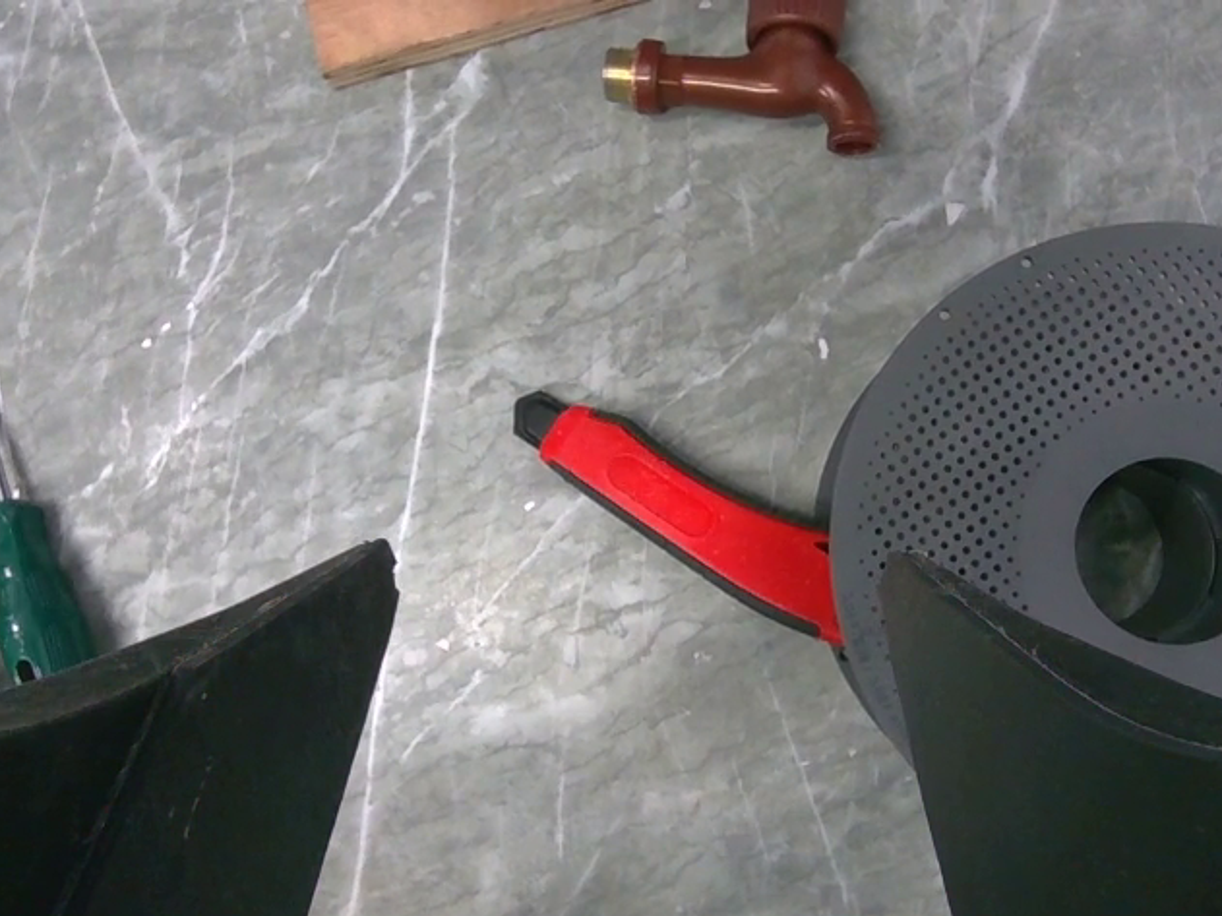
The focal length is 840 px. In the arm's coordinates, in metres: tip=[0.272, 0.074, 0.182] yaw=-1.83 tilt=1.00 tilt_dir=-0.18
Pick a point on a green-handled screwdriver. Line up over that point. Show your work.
Green-handled screwdriver: pixel (43, 638)
Spot straight below the gripper: (701, 568)
Gap right in the image: about -0.250 m
Gap up in the image: about -0.027 m
Image right, in the arm's axes = (cos(yaw), sin(yaw)) = (cos(-1.83), sin(-1.83)) = (-0.256, -0.967)
Image up, in the arm's axes = (-sin(yaw), cos(yaw)) = (0.967, -0.256)
Move = gap right * image right + gap up * image up = -0.250 * (-0.256, -0.967) + (-0.027) * (0.967, -0.256) = (0.038, 0.249) m
Goal = tip + move = (0.272, 0.074) + (0.038, 0.249) = (0.310, 0.323) m
Distance to move = sqrt(0.038^2 + 0.249^2) = 0.252 m
Lined up already (within 0.02 m)? 0.252 >= 0.02, so no
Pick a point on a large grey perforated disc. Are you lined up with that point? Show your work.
Large grey perforated disc: pixel (1160, 339)
Spot straight below the gripper: (701, 568)
Gap right in the image: about 0.141 m
Gap up in the image: about 0.068 m
Image right, in the arm's axes = (cos(yaw), sin(yaw)) = (cos(-1.83), sin(-1.83)) = (-0.256, -0.967)
Image up, in the arm's axes = (-sin(yaw), cos(yaw)) = (0.967, -0.256)
Move = gap right * image right + gap up * image up = 0.141 * (-0.256, -0.967) + 0.068 * (0.967, -0.256) = (0.030, -0.154) m
Goal = tip + move = (0.272, 0.074) + (0.030, -0.154) = (0.302, -0.080) m
Distance to move = sqrt(0.030^2 + (-0.154)^2) = 0.157 m
Lined up (within 0.02 m)? 0.157 >= 0.02, so no
